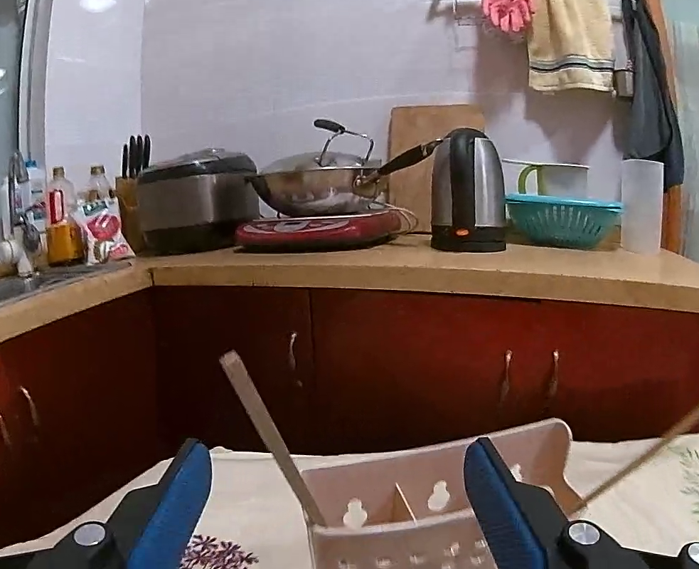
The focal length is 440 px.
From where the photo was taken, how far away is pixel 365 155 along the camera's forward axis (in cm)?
88.5

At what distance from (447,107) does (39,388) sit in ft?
3.718

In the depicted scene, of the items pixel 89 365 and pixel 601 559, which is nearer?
pixel 601 559

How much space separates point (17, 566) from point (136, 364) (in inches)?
32.68

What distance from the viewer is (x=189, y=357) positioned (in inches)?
33.52

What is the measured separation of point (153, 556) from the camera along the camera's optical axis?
0.068 metres

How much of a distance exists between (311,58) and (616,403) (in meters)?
1.207

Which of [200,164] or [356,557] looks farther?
[200,164]

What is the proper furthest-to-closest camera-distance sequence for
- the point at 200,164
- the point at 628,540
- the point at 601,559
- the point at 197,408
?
the point at 200,164, the point at 197,408, the point at 628,540, the point at 601,559

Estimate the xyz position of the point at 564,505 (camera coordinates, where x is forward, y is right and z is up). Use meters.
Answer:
(0.243, 0.147, -0.145)

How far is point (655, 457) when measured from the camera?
42.1cm

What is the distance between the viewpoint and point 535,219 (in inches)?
34.50

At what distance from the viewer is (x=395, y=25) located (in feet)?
3.666

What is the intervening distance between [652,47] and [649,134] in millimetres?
261

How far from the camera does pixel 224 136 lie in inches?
53.59

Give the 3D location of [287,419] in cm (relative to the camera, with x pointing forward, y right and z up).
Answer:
(80.0, -11.8, -25.5)

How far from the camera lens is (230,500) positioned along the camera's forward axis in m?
0.431

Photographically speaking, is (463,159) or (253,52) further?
(253,52)

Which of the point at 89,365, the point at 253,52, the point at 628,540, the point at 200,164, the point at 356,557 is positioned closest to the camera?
the point at 356,557

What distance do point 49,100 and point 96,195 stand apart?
436 millimetres

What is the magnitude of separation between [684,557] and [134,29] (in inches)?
75.10

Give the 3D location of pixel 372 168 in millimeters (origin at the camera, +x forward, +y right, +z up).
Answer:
(877, 48, 238)

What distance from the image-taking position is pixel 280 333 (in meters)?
0.766
